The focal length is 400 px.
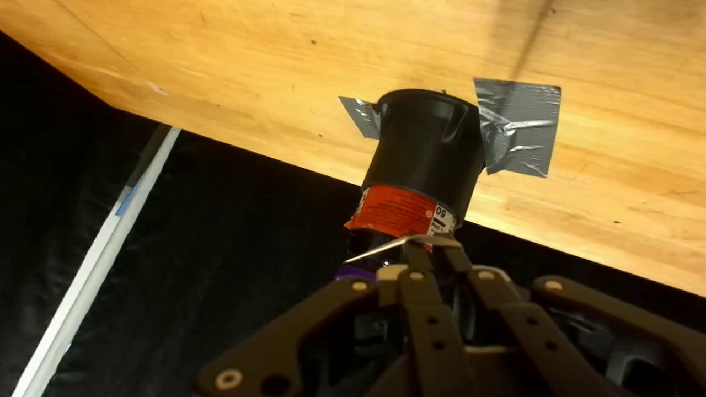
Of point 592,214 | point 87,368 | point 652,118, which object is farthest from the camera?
point 87,368

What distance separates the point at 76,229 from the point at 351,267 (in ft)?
2.686

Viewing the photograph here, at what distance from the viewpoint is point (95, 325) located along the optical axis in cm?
87.1

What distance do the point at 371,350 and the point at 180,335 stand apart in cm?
81.8

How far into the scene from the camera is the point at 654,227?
0.340 meters

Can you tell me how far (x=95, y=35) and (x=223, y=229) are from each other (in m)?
0.520

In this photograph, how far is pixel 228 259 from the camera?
853 mm

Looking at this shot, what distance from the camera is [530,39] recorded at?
0.644 ft

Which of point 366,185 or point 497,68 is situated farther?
point 366,185

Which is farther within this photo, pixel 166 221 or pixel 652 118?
pixel 166 221

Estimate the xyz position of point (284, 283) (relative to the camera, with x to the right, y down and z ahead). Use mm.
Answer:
(-142, 165, 809)

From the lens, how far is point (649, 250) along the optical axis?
1.286ft

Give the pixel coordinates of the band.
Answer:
(380, 252)

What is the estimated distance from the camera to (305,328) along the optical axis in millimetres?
100

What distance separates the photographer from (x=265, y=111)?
0.433 m

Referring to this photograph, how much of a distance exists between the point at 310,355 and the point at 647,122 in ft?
0.741

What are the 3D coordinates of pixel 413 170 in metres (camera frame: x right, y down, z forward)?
(0.039, -0.020, 0.276)

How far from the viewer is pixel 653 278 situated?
0.460 metres
